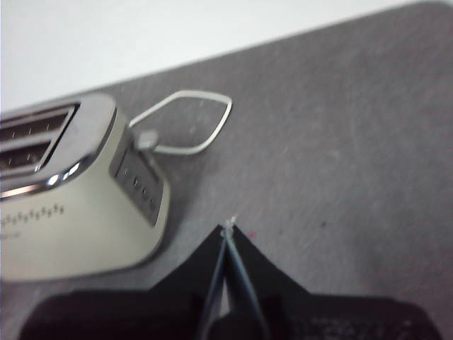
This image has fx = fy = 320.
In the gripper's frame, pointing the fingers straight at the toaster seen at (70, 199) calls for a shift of 14.9 cm left and 6.1 cm down.
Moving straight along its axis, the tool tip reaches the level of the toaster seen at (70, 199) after 15.1 cm.
